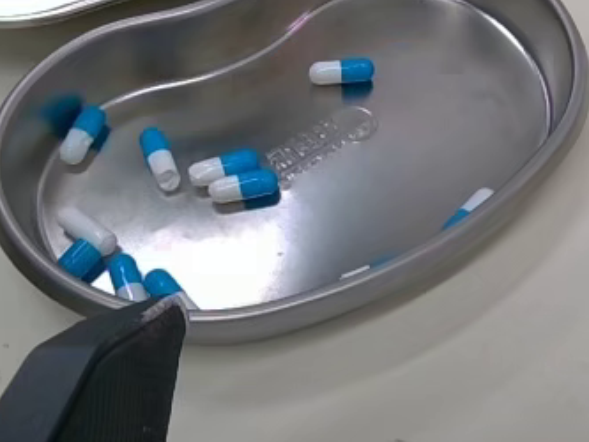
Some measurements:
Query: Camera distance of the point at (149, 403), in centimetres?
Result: The point at (149, 403) lies at roughly 8.7 centimetres from the camera.
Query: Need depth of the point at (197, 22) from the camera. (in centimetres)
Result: The point at (197, 22) sits 21.8 centimetres from the camera.
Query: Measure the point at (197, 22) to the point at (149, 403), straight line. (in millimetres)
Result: Between the point at (197, 22) and the point at (149, 403), the distance is 156 millimetres.
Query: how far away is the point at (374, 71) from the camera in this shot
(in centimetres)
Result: The depth of the point at (374, 71) is 22.5 centimetres.
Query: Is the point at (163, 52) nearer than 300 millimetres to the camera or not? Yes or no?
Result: Yes.
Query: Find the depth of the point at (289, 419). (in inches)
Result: The camera is separated from the point at (289, 419) by 6.6 inches.
